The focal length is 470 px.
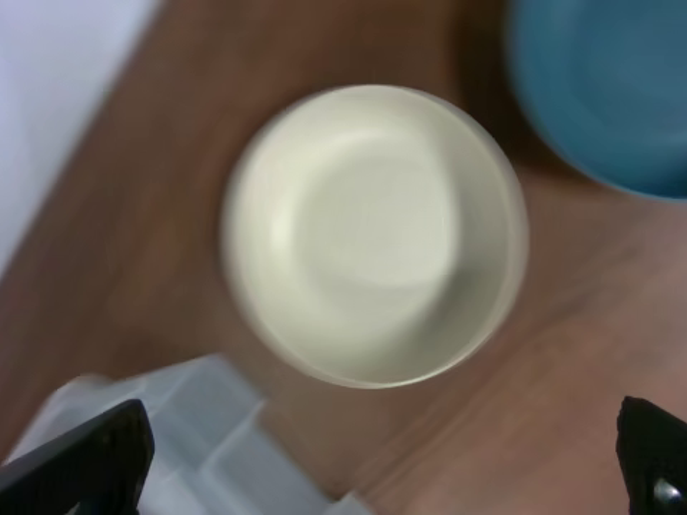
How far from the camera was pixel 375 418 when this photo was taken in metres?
0.38

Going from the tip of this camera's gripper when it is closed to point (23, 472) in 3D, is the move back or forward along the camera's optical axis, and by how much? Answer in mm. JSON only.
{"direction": "back", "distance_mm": 24}

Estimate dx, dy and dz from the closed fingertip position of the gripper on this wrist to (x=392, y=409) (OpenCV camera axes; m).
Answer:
(0.034, 0.088, 0.276)

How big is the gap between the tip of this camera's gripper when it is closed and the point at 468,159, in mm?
266

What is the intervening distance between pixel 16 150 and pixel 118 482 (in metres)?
0.42

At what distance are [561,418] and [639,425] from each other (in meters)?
0.28

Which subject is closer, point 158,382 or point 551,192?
point 551,192

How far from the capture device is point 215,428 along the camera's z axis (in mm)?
356

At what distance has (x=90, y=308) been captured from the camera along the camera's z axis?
18.14 inches

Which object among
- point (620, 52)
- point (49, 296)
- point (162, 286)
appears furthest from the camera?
point (49, 296)

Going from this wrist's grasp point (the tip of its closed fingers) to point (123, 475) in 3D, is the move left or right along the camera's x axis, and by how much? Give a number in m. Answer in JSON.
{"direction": "left", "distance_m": 0.048}

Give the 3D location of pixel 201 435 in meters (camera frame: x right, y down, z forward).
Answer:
(-0.101, 0.127, 0.338)

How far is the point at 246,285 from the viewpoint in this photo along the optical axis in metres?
0.35

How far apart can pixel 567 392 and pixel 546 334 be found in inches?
1.79

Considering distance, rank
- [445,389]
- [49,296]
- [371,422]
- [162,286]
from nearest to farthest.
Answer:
[445,389] → [371,422] → [162,286] → [49,296]

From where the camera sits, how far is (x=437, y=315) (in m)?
0.35

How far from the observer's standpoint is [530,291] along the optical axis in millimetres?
328

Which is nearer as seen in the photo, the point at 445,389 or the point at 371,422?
the point at 445,389

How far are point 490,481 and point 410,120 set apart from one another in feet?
0.92

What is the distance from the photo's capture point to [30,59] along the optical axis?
367 mm

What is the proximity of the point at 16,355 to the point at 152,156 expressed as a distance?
10.47 inches

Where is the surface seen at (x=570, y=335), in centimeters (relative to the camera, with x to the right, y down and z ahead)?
(16.3, 5.6, 32.2)

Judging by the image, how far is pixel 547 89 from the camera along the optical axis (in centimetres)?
31.2

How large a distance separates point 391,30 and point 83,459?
1.123ft

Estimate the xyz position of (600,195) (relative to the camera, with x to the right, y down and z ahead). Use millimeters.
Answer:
(177, -43, 306)

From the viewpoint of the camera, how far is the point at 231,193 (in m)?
0.40

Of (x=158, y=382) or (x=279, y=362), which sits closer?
(x=158, y=382)
